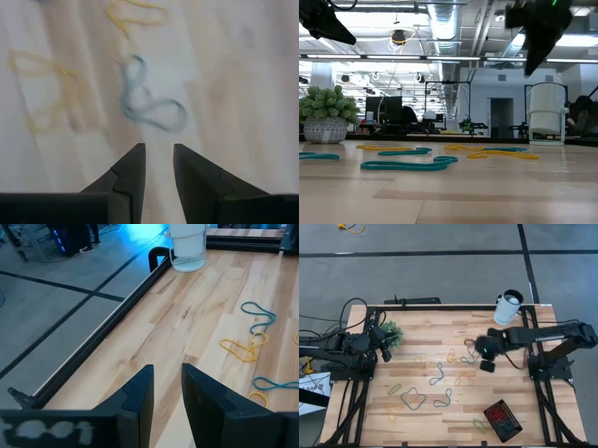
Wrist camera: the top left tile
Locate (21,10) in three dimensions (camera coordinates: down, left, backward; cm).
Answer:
(-12.1, 15.3, -24.5)

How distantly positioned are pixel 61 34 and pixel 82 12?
39 millimetres

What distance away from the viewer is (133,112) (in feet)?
0.872

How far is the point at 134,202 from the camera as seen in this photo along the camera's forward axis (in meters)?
0.064

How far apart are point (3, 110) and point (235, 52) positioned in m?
0.304

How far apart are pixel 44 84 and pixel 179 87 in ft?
0.550

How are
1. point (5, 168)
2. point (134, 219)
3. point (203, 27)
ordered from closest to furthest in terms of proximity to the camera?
point (134, 219) < point (5, 168) < point (203, 27)

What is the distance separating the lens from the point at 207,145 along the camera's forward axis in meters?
0.282

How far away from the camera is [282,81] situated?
0.997ft

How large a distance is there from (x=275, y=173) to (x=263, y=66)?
0.151 meters

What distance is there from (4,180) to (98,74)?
0.167 metres

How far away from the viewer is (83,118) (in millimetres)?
254

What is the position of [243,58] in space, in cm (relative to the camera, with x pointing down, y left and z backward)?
(-7.3, -12.8, -29.4)

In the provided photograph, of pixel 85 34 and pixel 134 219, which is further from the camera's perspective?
pixel 85 34

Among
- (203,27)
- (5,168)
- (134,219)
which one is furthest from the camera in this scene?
(203,27)

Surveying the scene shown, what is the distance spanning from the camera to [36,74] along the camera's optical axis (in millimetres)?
246

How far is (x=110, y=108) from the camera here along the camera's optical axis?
0.855 feet

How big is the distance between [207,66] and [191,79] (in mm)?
28

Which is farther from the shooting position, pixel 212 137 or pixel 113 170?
pixel 212 137

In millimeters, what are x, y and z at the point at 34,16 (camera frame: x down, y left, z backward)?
(-114, 138, -247)

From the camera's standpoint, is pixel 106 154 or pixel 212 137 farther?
pixel 212 137

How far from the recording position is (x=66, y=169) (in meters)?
0.249

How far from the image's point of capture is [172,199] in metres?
0.272
